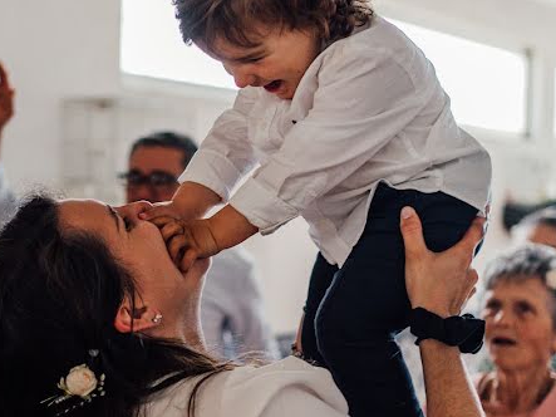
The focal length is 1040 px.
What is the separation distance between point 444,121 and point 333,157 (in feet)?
0.65

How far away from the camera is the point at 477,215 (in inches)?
58.7

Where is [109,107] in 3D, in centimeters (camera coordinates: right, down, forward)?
(-62, -37, 380)

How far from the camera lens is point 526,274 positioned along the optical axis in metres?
2.65

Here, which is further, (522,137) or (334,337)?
(522,137)

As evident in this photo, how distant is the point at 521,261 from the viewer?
8.79 feet

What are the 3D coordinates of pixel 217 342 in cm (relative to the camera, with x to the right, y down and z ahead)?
(-19, 42, 323)

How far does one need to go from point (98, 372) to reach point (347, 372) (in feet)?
1.21

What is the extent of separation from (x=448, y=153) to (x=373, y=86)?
15cm

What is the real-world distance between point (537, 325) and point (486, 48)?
4.74m

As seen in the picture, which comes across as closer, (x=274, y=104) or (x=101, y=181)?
(x=274, y=104)

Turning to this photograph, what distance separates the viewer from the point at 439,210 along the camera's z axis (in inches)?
56.9

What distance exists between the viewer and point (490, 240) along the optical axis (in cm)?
677

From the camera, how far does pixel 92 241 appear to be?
4.24 feet

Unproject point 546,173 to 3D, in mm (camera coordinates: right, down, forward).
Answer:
(1856, -236, 7336)

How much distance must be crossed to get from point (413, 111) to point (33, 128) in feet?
8.45

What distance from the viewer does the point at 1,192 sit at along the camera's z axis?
310 cm

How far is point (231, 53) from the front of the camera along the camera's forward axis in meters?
1.44

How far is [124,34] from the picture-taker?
14.3ft

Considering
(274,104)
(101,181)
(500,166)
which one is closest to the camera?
(274,104)

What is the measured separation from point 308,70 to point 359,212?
0.22 meters

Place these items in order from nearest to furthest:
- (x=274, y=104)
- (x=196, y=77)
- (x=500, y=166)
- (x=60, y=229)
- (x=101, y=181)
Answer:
1. (x=60, y=229)
2. (x=274, y=104)
3. (x=101, y=181)
4. (x=196, y=77)
5. (x=500, y=166)
